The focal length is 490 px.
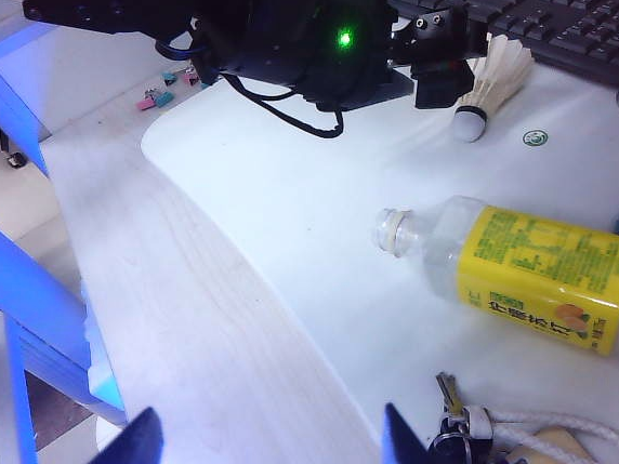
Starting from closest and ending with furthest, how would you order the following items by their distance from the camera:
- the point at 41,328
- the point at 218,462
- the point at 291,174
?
the point at 218,462 < the point at 291,174 < the point at 41,328

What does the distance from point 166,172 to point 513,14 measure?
380 mm

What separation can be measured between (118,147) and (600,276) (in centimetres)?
60.3

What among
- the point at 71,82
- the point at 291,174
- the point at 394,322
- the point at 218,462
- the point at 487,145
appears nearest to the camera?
the point at 394,322

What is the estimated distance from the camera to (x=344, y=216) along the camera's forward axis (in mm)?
403

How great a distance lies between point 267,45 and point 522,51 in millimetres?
284

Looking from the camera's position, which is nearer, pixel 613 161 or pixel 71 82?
pixel 613 161

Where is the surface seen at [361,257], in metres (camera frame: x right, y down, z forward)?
(0.040, 0.020, 0.372)

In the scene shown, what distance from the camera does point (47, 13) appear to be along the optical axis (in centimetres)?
22.7

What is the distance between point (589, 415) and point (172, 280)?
14.55 inches

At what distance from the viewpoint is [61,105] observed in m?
0.729

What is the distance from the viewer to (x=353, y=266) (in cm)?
36.9

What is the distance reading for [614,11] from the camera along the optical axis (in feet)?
1.383

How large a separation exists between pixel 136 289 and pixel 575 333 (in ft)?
1.291

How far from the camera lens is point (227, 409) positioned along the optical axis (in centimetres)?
38.9

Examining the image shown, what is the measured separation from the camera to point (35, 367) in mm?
1050

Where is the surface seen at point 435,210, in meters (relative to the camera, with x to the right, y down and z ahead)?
(0.098, -0.017, 0.380)

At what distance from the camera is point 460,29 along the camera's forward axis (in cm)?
28.5

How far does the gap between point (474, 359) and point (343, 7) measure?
0.220 meters

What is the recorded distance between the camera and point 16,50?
25.98 inches

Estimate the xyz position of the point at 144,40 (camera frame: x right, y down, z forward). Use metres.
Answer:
(-0.245, -0.285, 0.734)

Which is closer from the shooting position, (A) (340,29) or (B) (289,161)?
(A) (340,29)

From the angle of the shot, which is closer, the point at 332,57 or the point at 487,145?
the point at 332,57
